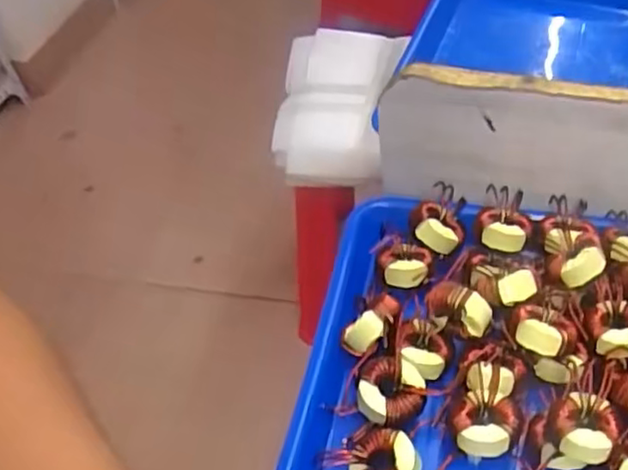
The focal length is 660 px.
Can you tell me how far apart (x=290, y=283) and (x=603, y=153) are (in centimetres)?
103.7

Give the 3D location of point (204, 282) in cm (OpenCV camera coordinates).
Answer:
(-21.5, 10.5, 147.1)

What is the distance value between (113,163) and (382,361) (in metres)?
1.563

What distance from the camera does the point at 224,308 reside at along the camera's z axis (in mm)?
1451

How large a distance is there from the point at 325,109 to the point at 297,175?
0.104 m

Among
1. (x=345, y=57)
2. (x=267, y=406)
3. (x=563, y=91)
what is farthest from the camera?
(x=267, y=406)

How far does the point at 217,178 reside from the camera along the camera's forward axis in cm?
199.9

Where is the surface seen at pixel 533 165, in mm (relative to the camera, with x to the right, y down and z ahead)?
(155, -49, 448)

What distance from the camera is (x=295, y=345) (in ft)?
4.538

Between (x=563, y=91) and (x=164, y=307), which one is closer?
(x=563, y=91)

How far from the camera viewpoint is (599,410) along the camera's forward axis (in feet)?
1.099

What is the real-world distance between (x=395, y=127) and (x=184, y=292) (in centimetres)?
108.0

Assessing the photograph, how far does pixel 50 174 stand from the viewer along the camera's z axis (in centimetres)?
173.6

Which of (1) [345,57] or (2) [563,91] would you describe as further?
(1) [345,57]

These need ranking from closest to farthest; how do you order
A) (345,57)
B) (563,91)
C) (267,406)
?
(563,91) → (345,57) → (267,406)

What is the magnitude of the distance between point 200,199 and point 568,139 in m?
1.492

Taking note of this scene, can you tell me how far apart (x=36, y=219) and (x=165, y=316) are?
37.9cm

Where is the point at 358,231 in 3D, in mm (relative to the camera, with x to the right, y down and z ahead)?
(36, -2, 493)

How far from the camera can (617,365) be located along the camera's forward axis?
1.239 feet

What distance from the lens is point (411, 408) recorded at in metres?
0.376

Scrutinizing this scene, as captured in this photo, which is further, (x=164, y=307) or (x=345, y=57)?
(x=164, y=307)

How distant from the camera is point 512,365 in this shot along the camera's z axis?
1.272 feet

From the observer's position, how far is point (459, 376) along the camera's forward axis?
376 millimetres
